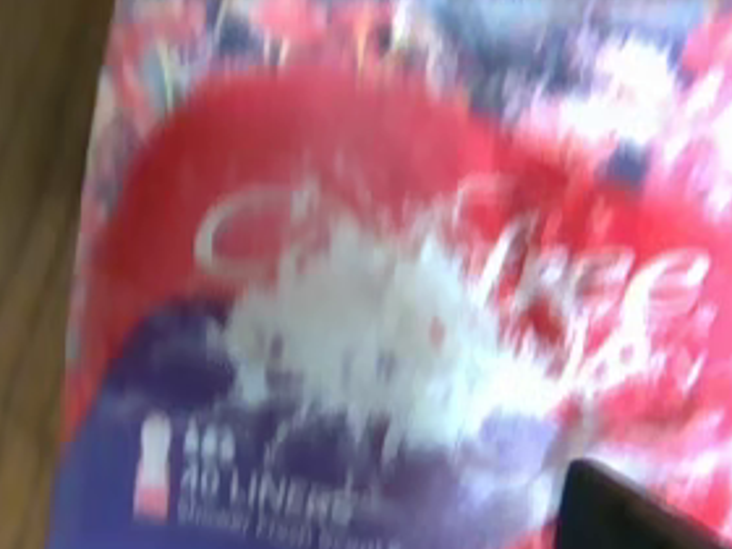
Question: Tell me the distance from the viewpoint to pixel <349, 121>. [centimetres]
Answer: 13.7 cm

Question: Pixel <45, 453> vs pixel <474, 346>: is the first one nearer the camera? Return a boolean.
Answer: false

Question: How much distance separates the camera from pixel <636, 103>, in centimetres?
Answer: 13.2 cm

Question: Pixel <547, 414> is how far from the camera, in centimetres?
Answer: 13.2 cm

